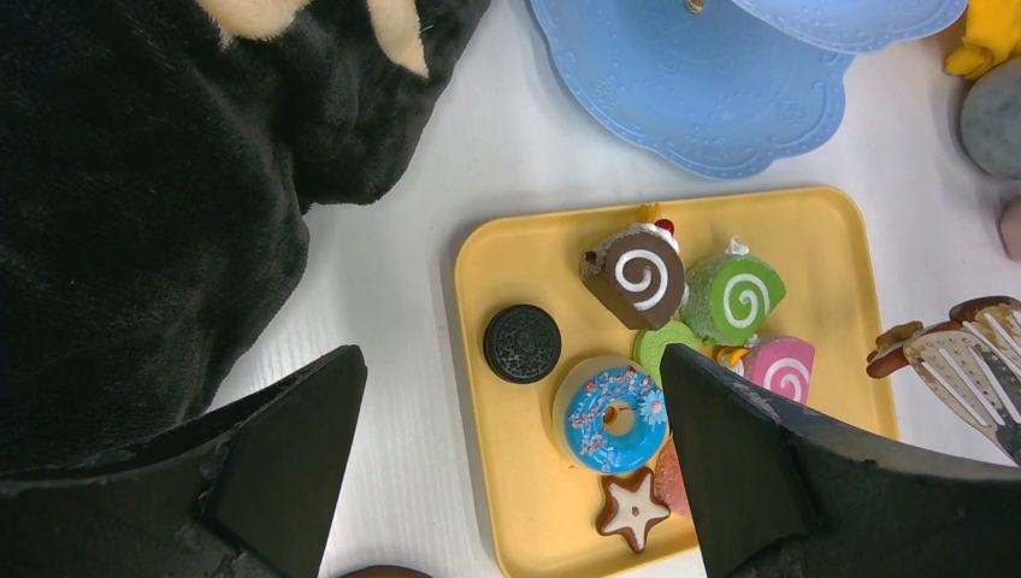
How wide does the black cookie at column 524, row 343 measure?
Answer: I'd put it at 4.6 cm.
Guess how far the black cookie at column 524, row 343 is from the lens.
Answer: That's 30.2 cm.
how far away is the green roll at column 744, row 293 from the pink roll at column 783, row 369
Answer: Estimated: 5.5 cm.
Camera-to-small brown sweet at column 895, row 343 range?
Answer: Its depth is about 29.9 cm.
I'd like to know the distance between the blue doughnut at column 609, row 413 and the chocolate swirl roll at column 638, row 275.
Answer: They're about 8.2 cm apart.
